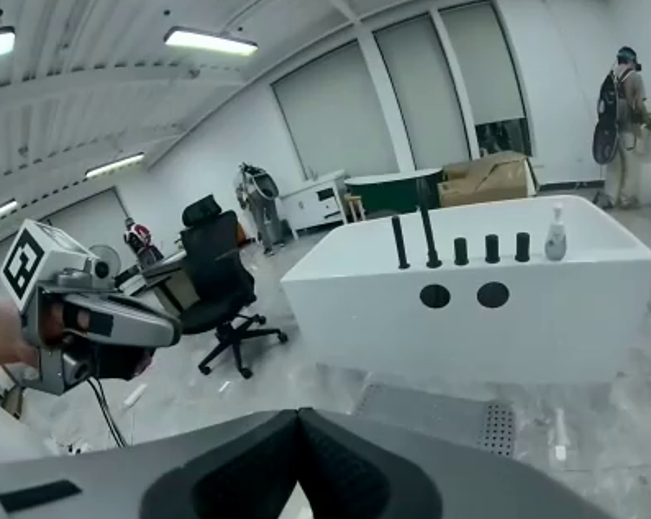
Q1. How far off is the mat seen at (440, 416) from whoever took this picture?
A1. 853 millimeters

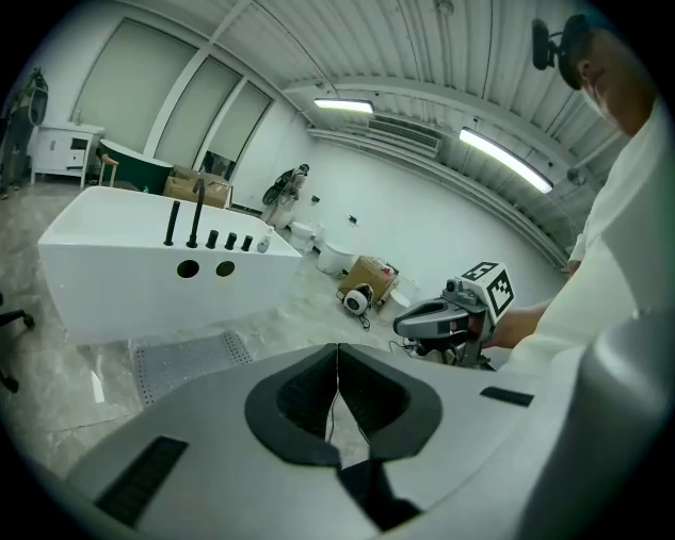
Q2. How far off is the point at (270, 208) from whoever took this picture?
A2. 2801 millimeters

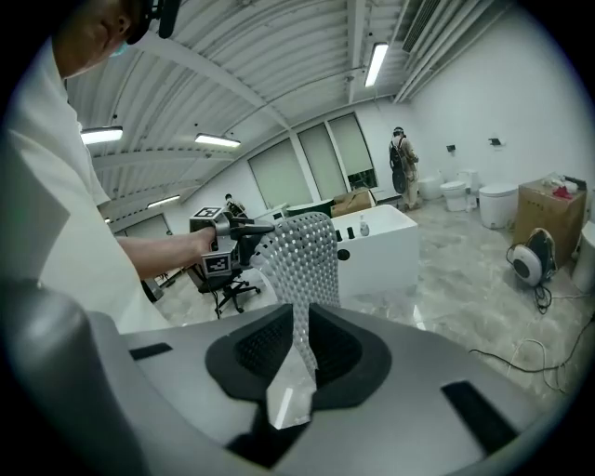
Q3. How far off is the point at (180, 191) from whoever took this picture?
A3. 4267 millimeters

